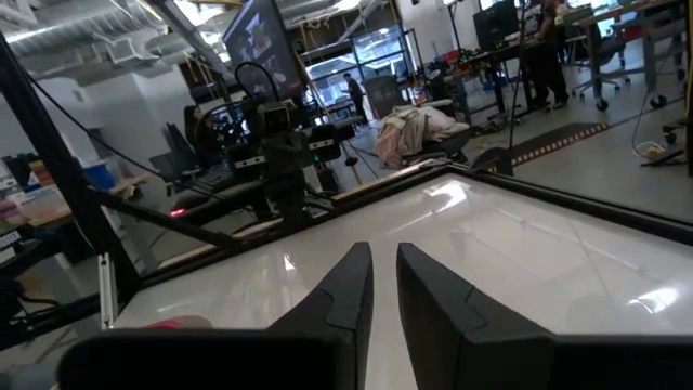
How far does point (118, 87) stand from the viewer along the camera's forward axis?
3.785 m

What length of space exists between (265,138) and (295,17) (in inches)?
179.85

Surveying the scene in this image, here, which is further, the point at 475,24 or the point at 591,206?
the point at 475,24

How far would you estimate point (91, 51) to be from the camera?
358.5cm

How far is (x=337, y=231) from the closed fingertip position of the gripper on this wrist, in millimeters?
559

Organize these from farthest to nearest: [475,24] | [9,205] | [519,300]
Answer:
1. [475,24]
2. [9,205]
3. [519,300]

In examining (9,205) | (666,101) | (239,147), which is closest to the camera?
(239,147)

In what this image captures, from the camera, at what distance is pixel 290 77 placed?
109.1cm

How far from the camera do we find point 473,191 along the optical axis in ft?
2.123

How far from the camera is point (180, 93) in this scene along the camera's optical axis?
4.041 meters

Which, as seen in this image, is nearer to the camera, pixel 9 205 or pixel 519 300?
pixel 519 300

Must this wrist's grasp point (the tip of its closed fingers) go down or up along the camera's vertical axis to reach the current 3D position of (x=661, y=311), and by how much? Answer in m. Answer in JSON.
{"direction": "down", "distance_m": 0.077}

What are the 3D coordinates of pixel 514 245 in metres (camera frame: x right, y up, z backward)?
(0.213, -0.062, -0.446)

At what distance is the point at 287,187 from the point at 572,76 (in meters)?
4.308

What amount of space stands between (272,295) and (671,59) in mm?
3821

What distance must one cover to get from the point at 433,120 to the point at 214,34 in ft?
10.901

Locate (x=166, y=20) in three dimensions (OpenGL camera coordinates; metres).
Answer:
(-1.819, 1.772, -3.493)

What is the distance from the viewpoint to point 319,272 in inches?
21.01

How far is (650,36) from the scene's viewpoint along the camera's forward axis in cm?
257.8

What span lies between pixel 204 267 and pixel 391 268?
1.326 ft

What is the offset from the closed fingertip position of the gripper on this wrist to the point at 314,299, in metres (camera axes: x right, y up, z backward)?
(-0.017, -0.002, 0.039)

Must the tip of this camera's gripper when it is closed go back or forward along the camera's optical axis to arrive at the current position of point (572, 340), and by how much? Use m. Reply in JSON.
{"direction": "back", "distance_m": 0.074}

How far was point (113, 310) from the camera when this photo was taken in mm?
576

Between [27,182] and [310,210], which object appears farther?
[27,182]

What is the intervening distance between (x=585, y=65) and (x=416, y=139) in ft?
9.537

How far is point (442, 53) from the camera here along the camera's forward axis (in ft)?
14.530

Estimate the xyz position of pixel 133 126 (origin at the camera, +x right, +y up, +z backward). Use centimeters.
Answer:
(-237.2, 78.2, -386.8)
